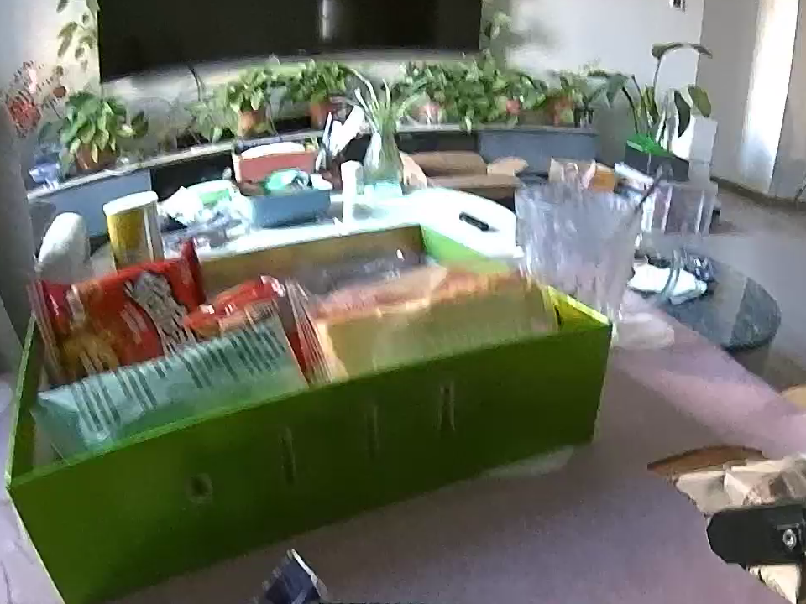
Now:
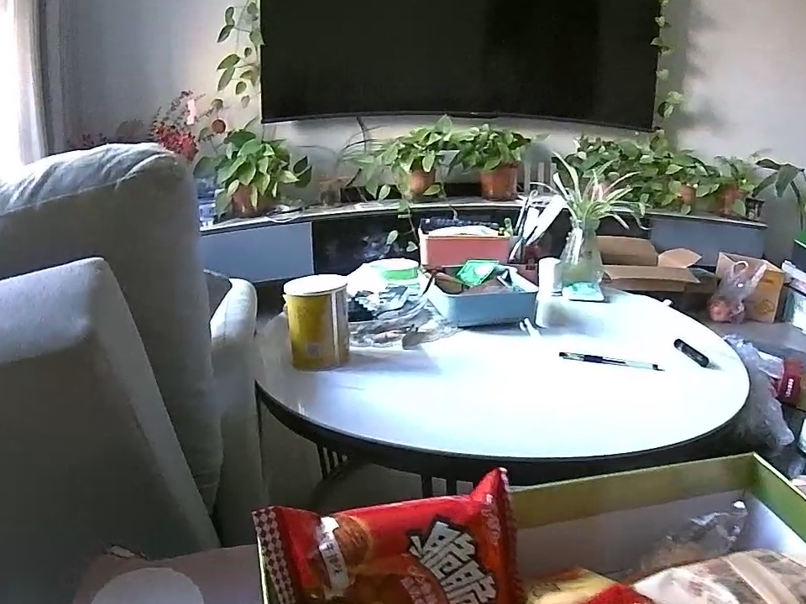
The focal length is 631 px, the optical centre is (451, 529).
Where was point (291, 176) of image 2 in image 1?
[129, 129]
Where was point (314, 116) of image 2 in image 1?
[149, 70]
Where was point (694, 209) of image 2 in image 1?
[522, 121]
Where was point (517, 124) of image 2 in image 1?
[343, 57]
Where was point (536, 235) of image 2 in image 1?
[341, 146]
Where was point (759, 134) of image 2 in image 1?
[589, 47]
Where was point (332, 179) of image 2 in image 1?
[168, 128]
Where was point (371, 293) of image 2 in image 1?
[188, 212]
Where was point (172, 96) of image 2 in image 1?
[15, 68]
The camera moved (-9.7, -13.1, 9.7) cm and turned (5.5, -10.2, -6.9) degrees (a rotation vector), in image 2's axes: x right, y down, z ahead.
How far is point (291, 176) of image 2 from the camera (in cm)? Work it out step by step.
Match in image 1: (129, 129)
Lens distortion: too large to triangulate
Depth ~ 187.5 cm
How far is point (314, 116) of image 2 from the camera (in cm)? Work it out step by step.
Match in image 1: (149, 70)
Lens distortion: too large to triangulate
Depth ~ 188.1 cm
